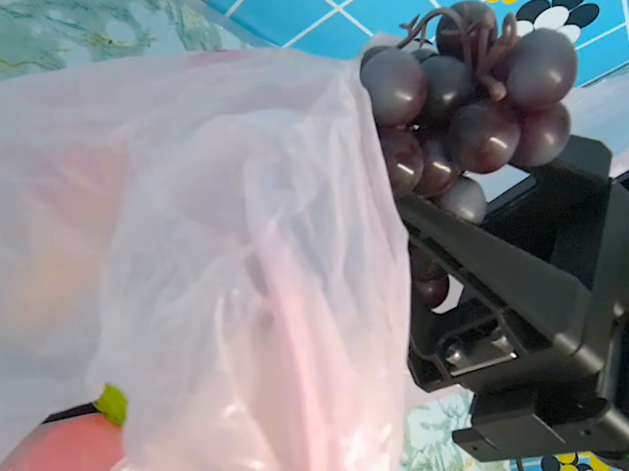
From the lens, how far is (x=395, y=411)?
0.095 m

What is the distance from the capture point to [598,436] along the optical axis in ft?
0.499

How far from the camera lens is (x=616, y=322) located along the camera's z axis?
15.7 centimetres

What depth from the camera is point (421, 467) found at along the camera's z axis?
608 mm

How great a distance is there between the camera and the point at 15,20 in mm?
412

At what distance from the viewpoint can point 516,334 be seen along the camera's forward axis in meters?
0.151

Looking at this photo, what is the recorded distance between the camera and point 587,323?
14.9cm

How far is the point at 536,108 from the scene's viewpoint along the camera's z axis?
0.155 m
